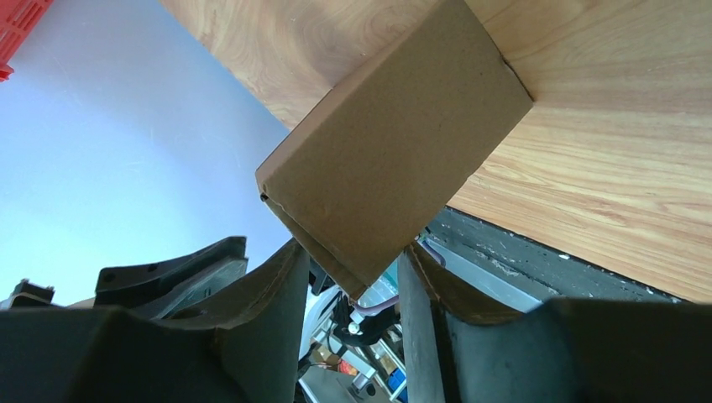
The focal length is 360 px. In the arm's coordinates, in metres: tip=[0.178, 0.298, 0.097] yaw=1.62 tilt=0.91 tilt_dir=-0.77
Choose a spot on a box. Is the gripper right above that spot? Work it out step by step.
Box: at (384, 150)
Going straight down, the gripper lands at: (475, 95)
Error right in the image ≈ -0.009 m
Error up in the image ≈ 0.032 m (as if seen from straight overhead; perspective puts the point's pixel below the landing spot)
Image right, in the arm's axes = (cos(yaw), sin(yaw)) = (cos(1.62), sin(1.62)) = (-0.049, 0.999)
Image up, in the arm's axes = (-sin(yaw), cos(yaw)) = (-0.999, -0.049)
Move = error right × image right + error up × image up = -0.009 × (-0.049, 0.999) + 0.032 × (-0.999, -0.049) = (-0.032, -0.011) m
Target = tip + move = (0.178, 0.298) + (-0.032, -0.011) = (0.146, 0.287) m
Length of the move = √((-0.032)² + (-0.011)²) = 0.034 m
Lined up (within 0.02 m)? 0.034 ≥ 0.02, so no
